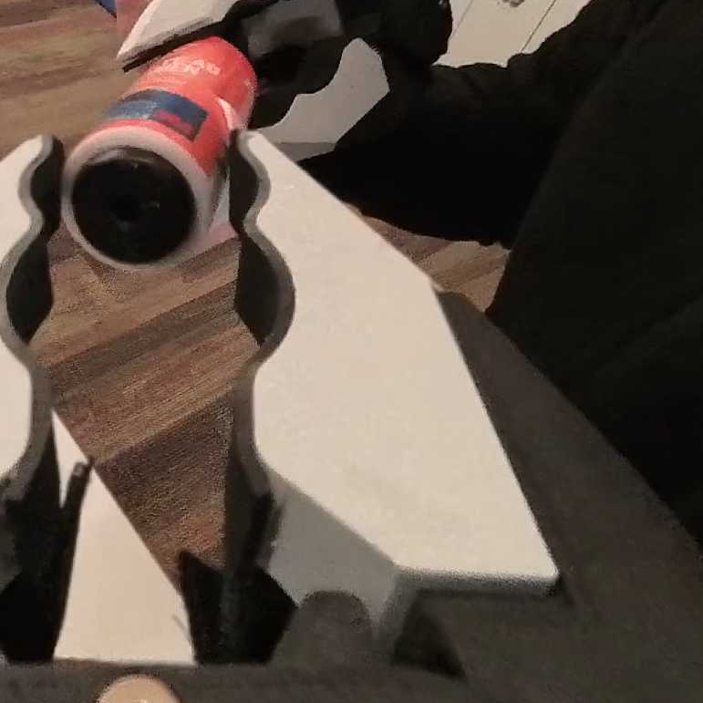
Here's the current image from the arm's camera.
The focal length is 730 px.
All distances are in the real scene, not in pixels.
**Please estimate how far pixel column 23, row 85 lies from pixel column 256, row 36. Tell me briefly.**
About 85.2 inches.

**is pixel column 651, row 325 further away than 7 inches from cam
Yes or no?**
yes

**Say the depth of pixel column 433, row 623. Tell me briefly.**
About 2.7 inches from the camera.

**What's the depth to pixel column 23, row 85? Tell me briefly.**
Depth: 80.0 inches.

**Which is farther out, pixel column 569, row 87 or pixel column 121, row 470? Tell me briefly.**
Pixel column 121, row 470 is further away.

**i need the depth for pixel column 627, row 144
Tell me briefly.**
Around 12.7 inches.

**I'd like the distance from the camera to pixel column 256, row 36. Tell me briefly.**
Approximately 9.8 inches.

